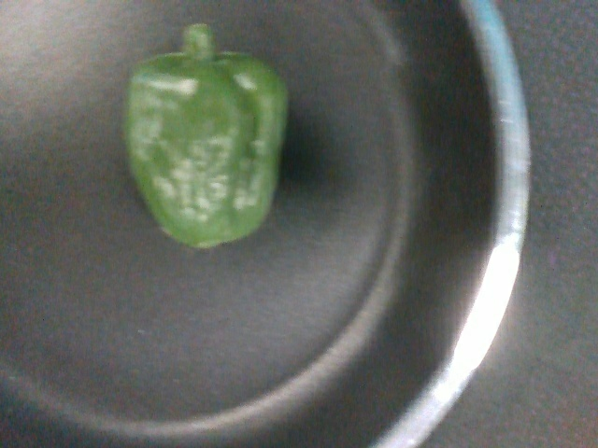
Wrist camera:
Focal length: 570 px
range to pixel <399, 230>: 20 centimeters
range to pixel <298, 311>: 20 centimeters
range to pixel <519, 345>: 20 centimeters
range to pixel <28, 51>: 20 centimeters
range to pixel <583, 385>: 20 centimeters
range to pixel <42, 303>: 20 centimeters
